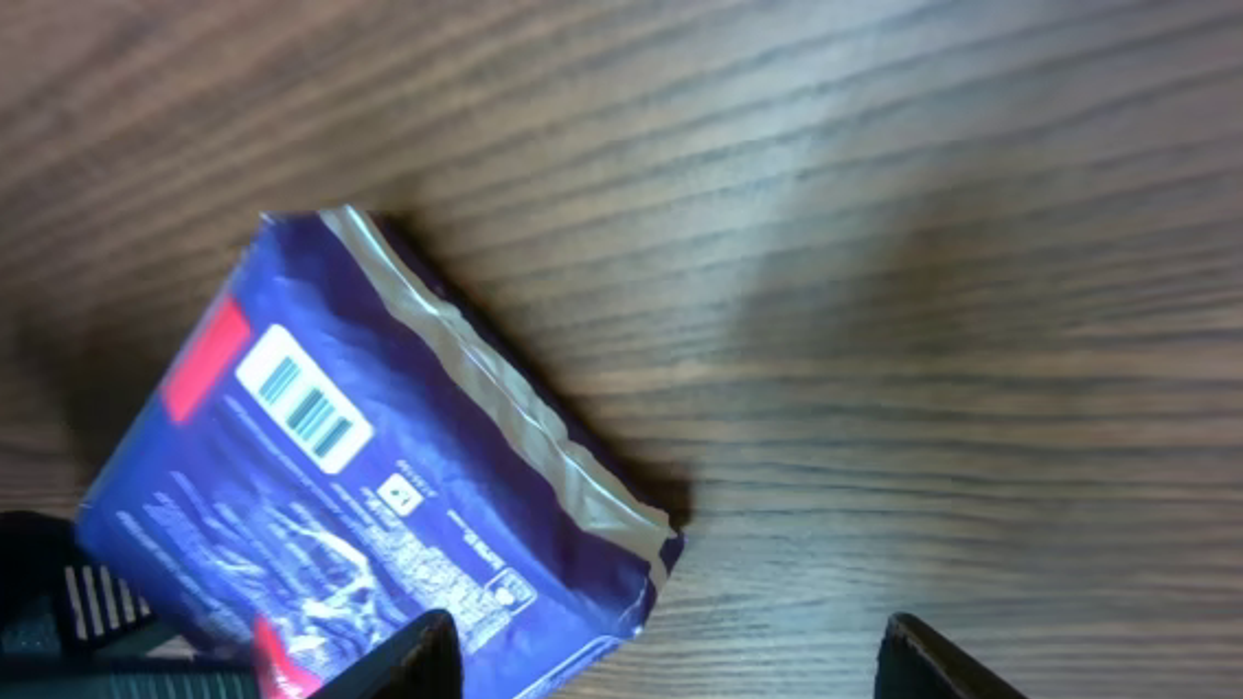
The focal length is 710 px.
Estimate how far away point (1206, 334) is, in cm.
15.7
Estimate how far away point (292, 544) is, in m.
0.173
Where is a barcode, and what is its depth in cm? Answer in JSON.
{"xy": [283, 375], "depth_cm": 16.0}
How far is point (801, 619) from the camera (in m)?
0.209
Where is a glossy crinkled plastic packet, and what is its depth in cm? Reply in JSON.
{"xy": [351, 483], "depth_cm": 16.4}
